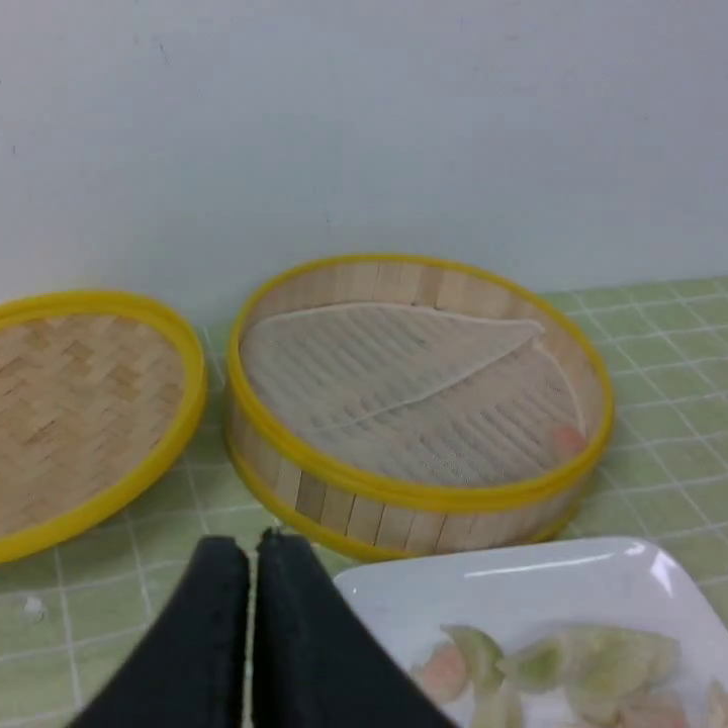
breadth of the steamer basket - 24.8 centimeters
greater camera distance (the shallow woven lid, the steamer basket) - the shallow woven lid
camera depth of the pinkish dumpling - 50.1 centimeters
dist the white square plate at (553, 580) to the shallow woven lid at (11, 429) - 35.8 centimeters
